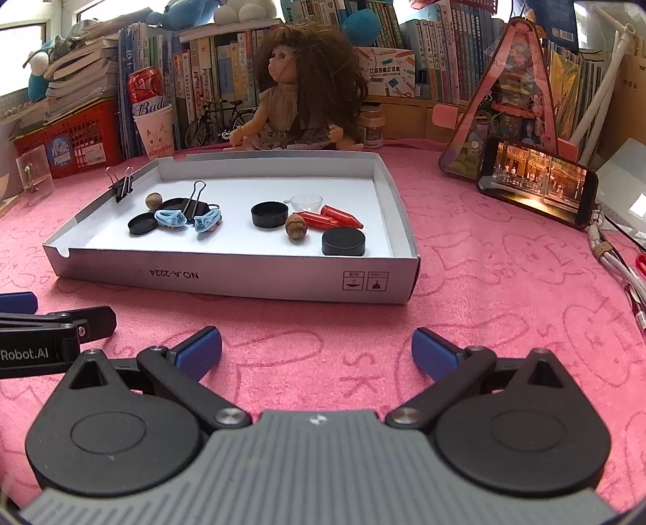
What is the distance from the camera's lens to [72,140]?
1.559 ft

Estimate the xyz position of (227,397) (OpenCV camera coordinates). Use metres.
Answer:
(-0.045, 0.068, 0.131)

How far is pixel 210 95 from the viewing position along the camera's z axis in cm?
51.2

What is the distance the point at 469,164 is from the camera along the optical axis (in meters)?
0.364

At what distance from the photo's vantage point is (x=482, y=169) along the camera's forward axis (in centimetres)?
33.5

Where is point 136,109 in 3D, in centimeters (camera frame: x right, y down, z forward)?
(-33.0, -26.7, 42.1)

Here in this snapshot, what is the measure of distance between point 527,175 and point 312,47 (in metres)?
0.339

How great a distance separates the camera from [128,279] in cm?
18.7

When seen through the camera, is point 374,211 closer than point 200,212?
No

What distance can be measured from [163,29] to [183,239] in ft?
1.827

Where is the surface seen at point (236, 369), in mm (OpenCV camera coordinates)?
(-43, 58, 145)

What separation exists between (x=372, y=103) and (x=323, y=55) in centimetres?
16.4

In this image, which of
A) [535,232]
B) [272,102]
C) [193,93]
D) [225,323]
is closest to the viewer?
[225,323]

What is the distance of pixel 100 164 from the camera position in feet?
1.668

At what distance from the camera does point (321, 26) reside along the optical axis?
0.372 m

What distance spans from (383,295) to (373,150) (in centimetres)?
37.3

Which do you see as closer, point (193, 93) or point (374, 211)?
point (374, 211)

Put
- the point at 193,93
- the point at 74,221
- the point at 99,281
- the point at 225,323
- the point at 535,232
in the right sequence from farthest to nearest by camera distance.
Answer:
the point at 193,93 > the point at 535,232 > the point at 74,221 > the point at 99,281 > the point at 225,323

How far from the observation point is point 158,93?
424mm

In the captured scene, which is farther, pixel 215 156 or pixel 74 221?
pixel 215 156

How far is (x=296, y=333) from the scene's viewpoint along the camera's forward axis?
16.7 cm

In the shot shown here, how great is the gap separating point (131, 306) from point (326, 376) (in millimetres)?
140

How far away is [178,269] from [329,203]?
17.1 centimetres
